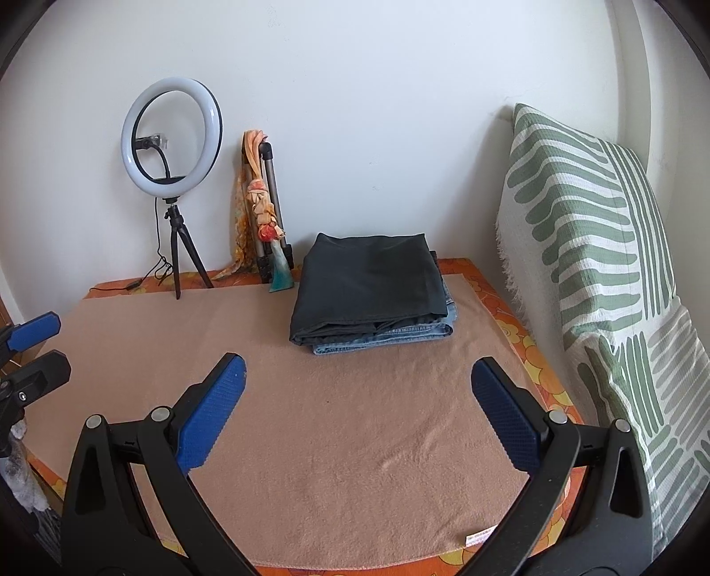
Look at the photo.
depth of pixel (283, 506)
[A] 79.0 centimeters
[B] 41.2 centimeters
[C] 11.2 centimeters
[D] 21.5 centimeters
D
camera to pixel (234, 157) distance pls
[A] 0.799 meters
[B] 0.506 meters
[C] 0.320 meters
B
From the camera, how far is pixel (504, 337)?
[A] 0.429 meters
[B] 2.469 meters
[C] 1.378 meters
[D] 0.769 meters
A
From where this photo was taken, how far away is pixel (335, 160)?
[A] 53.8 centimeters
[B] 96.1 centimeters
A
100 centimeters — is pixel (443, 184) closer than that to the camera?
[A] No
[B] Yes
B
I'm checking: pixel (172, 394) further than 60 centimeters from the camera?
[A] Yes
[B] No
B
